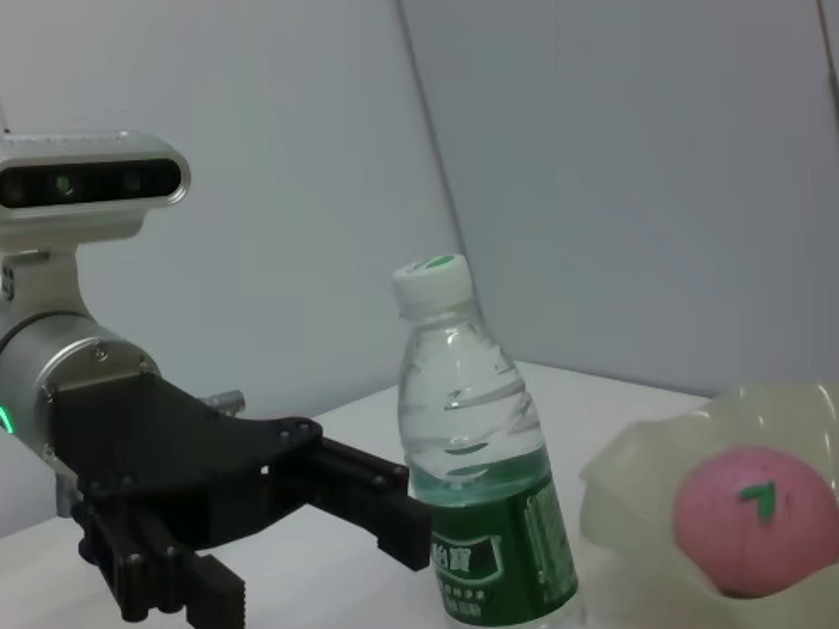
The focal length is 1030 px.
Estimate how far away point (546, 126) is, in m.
0.764
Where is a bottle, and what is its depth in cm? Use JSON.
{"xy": [468, 415], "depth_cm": 41.7}
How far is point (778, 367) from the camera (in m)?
0.634
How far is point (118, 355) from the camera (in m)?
0.400
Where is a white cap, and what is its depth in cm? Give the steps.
Location: (430, 287)
Edge pixels: (396, 295), (469, 277)
Size in the image = √((469 - 396)² + (295 - 277)²) = 75 px
Real size ≈ 3.1 cm
Depth = focal length · real size / size in the image = 1030 · 3.1 / 75 = 42.6 cm
